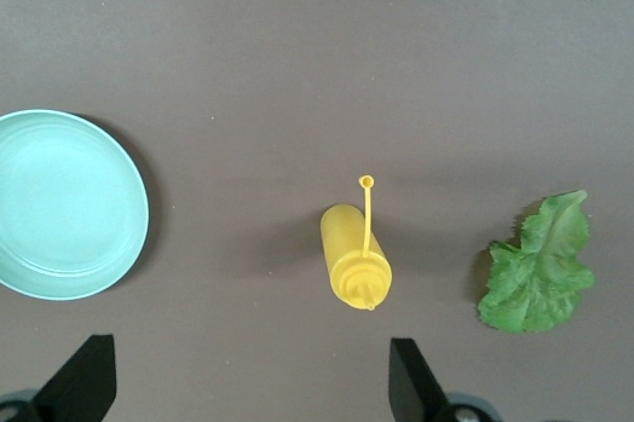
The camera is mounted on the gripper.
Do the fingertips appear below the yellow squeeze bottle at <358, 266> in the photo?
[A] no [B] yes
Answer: [B] yes
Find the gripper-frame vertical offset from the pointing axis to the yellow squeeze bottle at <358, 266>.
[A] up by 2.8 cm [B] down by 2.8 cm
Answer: [B] down by 2.8 cm
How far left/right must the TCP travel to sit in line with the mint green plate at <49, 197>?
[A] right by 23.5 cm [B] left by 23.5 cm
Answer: [B] left by 23.5 cm
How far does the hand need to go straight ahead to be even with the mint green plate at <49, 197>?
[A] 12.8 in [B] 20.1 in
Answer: [A] 12.8 in
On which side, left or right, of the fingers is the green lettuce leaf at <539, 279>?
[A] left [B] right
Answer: [B] right
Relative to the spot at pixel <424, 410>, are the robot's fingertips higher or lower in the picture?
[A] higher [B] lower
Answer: [A] higher
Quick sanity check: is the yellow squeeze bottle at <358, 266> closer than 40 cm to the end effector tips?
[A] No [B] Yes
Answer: [B] Yes
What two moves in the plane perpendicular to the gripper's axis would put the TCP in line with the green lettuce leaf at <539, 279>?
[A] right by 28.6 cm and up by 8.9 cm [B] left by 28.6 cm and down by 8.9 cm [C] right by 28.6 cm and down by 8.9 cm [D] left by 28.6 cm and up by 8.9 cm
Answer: [C] right by 28.6 cm and down by 8.9 cm
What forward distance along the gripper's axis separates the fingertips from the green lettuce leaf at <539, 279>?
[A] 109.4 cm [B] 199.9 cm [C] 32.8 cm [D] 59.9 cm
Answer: [C] 32.8 cm
